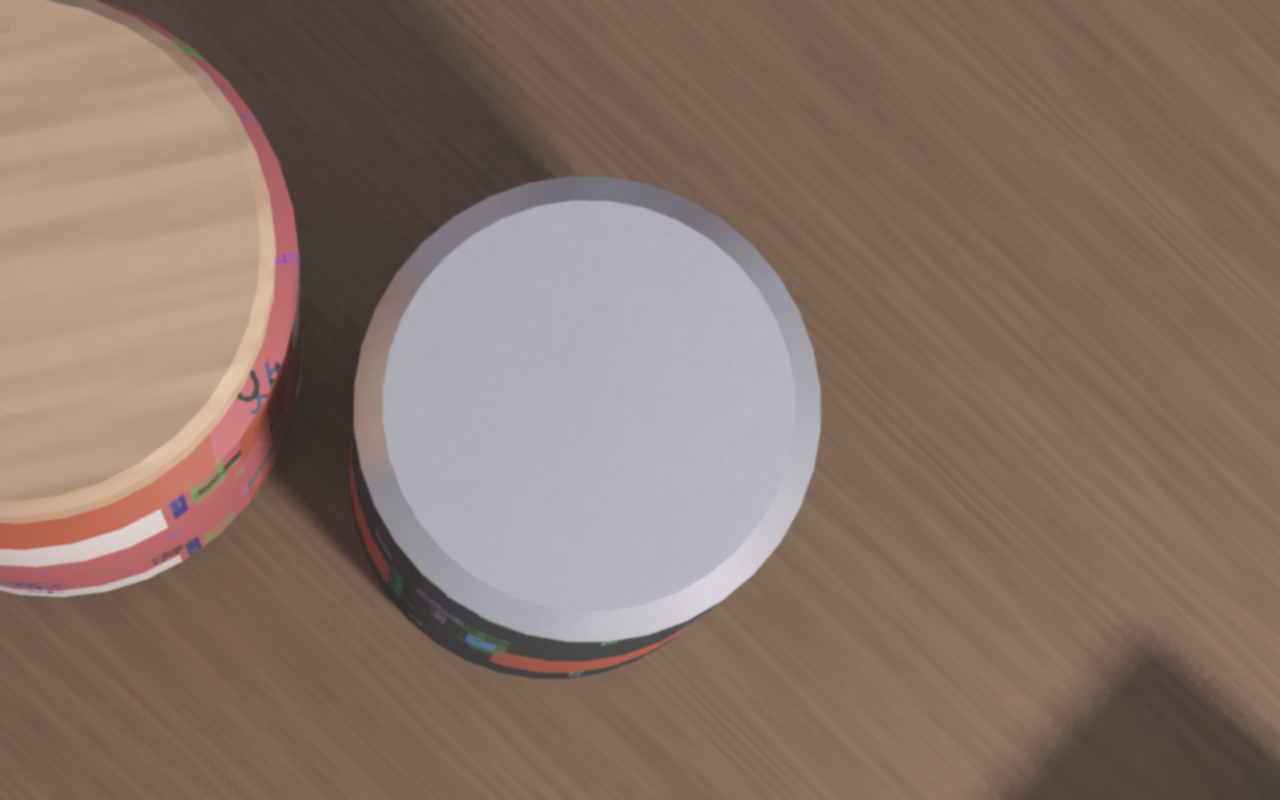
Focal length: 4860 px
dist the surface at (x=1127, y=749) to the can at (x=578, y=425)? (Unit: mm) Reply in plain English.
The distance is about 161 millimetres.
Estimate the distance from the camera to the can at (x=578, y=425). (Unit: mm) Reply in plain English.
Around 680 millimetres.
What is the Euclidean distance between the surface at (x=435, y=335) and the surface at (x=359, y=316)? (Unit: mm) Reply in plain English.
124 millimetres or so.
